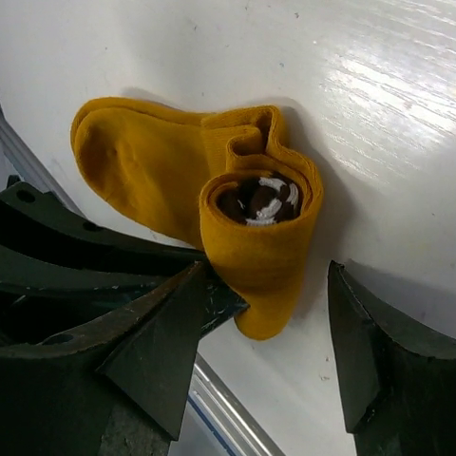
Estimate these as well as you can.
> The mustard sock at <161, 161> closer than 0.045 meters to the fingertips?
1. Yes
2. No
2. No
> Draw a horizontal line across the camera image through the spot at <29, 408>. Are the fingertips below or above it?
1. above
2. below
1. above
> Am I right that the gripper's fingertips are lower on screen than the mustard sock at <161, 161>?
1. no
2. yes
2. yes
